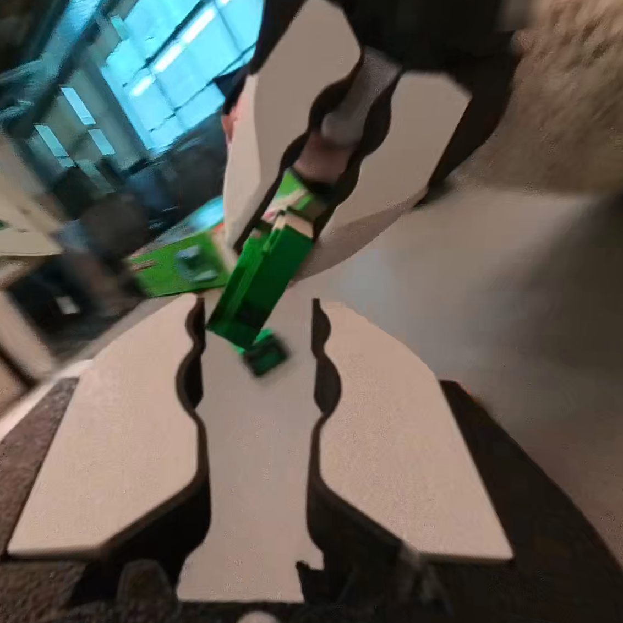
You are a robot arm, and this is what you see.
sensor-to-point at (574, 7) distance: 23.0 cm
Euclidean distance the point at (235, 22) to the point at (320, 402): 547.6 cm
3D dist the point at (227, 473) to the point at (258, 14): 517.9 cm
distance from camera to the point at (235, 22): 463.9 cm
